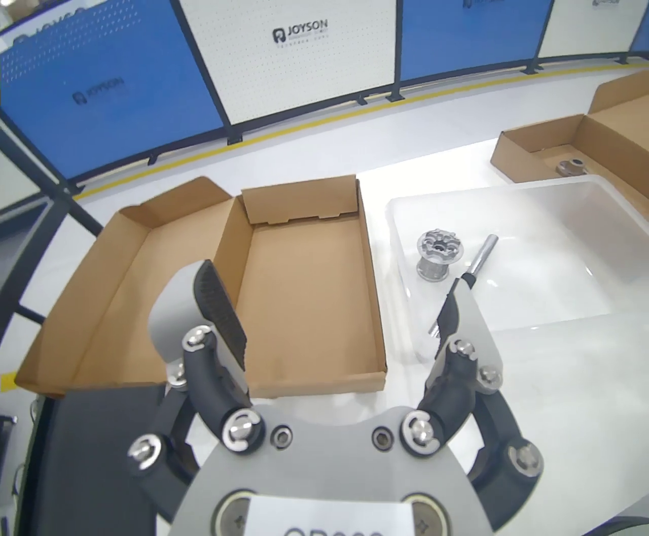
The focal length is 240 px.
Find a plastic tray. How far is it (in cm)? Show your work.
Location: (559, 264)
Edges: (509, 184), (539, 326)
Apparent size = √((539 − 509)² + (326 − 184)²) = 145 px
Actual size ≈ 18.7 cm
Depth = focal length × actual size / apparent size = 240 × 18.7 / 145 = 31.0 cm
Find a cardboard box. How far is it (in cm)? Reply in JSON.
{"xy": [299, 200], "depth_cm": 41.8}
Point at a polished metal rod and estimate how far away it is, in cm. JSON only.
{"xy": [481, 254], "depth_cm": 34.5}
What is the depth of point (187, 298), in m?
0.09
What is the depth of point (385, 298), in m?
0.35
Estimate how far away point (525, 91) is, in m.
1.67
